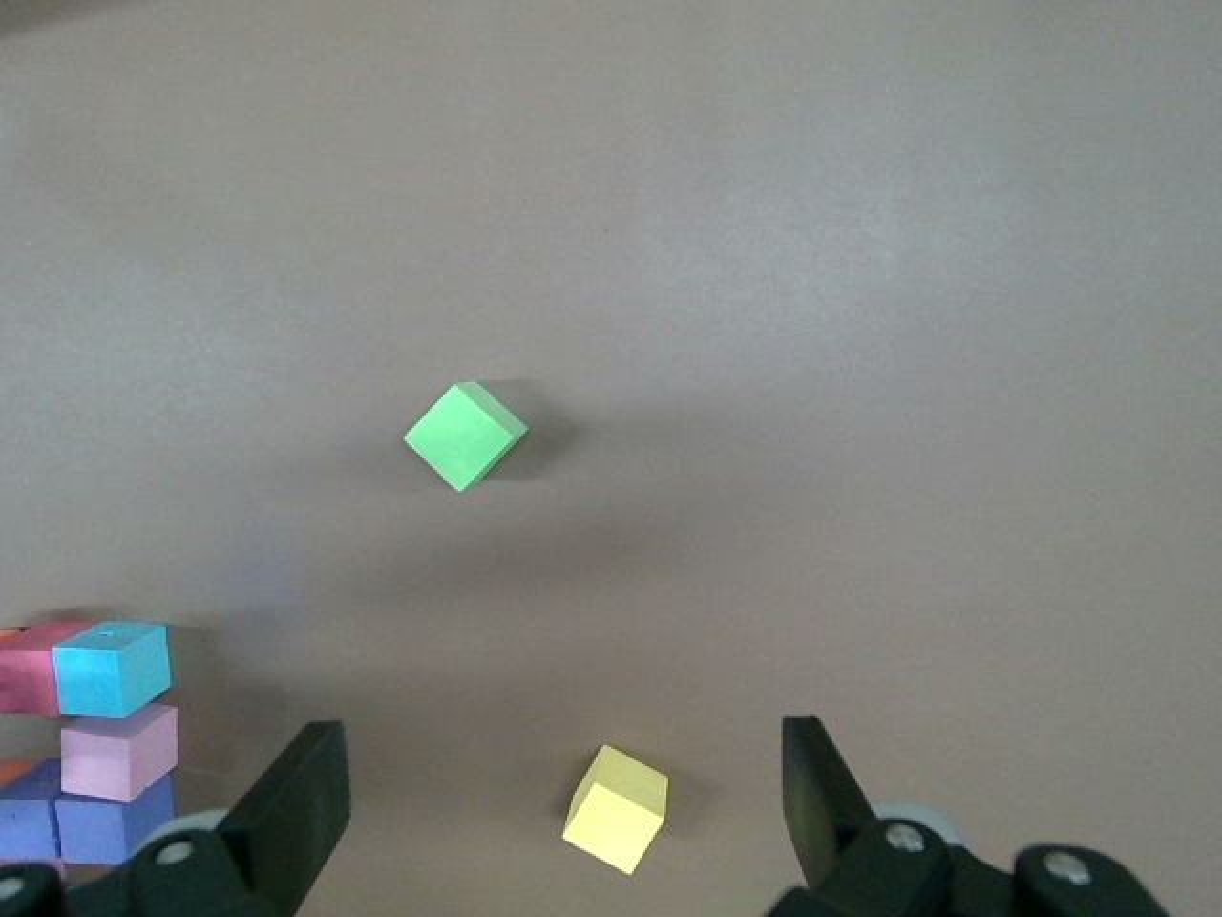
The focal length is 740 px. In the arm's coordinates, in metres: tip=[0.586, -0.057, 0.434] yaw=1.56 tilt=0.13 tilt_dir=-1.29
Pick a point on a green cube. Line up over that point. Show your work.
Green cube: at (464, 434)
Where the gripper would land: (663, 452)
Offset right in the picture ≈ -0.142 m
Offset up in the picture ≈ 0.022 m
Picture right, in the arm's axes = (cos(yaw), sin(yaw)) = (cos(1.56), sin(1.56)) = (0.011, 1.000)
Picture up, in the arm's axes = (-sin(yaw), cos(yaw)) = (-1.000, 0.011)
Move = offset right × picture right + offset up × picture up = -0.142 × (0.011, 1.000) + 0.022 × (-1.000, 0.011) = (-0.024, -0.142) m
Goal = tip + move = (0.586, -0.057) + (-0.024, -0.142) = (0.562, -0.199) m
Distance to move = √((-0.024)² + (-0.142)²) = 0.144 m
Lined up already (within 0.02 m)? 0.144 ≥ 0.02, so no
